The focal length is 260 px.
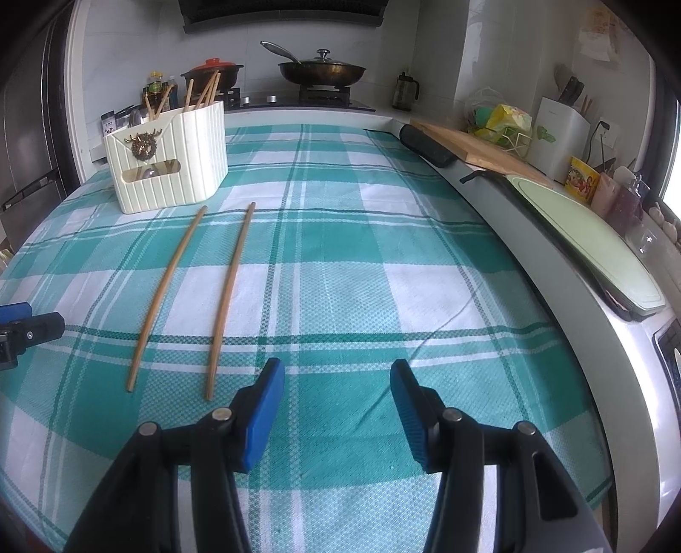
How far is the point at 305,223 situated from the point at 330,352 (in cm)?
15.6

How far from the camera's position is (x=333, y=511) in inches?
3.89

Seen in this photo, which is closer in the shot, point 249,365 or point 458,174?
point 249,365

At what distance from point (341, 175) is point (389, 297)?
252mm

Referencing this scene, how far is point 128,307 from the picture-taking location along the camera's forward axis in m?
0.172

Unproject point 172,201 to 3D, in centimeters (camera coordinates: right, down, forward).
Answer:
(-21.7, -12.3, 28.2)

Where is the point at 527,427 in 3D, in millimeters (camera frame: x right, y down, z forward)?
(61, 43, 59)

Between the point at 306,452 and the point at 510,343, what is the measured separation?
0.578 ft

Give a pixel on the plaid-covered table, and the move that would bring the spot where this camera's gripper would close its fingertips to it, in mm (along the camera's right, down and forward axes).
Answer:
[383,255], offset (44, -73, 114)

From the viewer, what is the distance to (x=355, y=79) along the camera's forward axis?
70.0cm

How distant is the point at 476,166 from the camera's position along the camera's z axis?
12.81 inches

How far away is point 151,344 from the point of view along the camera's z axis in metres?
0.154

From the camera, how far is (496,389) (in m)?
0.152

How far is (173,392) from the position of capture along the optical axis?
0.134 metres

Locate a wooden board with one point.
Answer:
[481,149]

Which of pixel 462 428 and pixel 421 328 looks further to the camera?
pixel 421 328

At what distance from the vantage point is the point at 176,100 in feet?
2.697

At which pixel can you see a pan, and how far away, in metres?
[321,70], 0.624 metres

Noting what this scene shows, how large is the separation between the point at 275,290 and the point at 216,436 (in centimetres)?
14.7

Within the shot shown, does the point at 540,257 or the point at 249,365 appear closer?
the point at 249,365

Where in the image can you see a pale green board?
[596,243]
